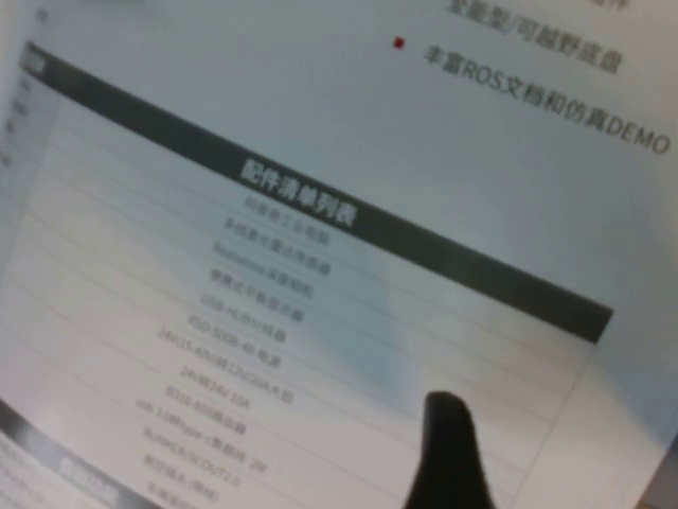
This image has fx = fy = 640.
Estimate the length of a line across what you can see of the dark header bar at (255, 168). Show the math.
Physical size ≈ 15.8 cm
Edges: (23, 63), (604, 328)
Size in the image = √((604 − 23)² + (328 − 63)²) = 639 px
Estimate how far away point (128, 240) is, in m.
0.16
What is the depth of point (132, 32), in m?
0.16
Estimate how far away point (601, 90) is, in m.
0.13
